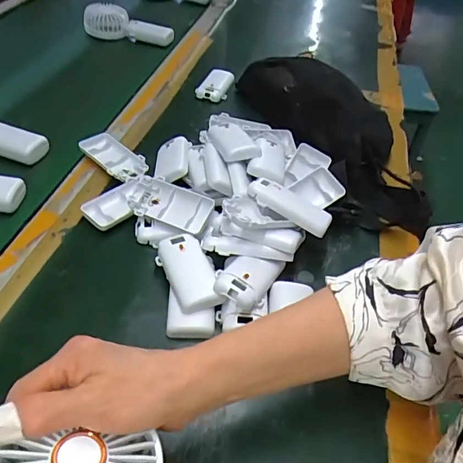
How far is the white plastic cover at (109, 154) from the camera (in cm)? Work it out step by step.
Edges: (86, 138), (142, 175)
Physical size ≈ 8.7 cm
Apparent size = √((142 − 86)² + (175 − 138)²) = 67 px
Focal length ≈ 430 px
Distance = focal length × physical size ÷ apparent size = 430 × 8.7 ÷ 67 = 55.8 cm
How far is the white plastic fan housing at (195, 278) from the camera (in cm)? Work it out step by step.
Edges: (176, 235), (205, 308)
Physical size ≈ 7.7 cm
Apparent size = √((205 − 176)² + (308 − 235)²) = 79 px
Distance = focal length × physical size ÷ apparent size = 430 × 7.7 ÷ 79 = 41.9 cm
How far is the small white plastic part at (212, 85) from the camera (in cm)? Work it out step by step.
Edges: (222, 69), (208, 100)
Physical size ≈ 5.8 cm
Apparent size = √((222 − 208)² + (100 − 69)²) = 34 px
Distance = focal length × physical size ÷ apparent size = 430 × 5.8 ÷ 34 = 73.4 cm
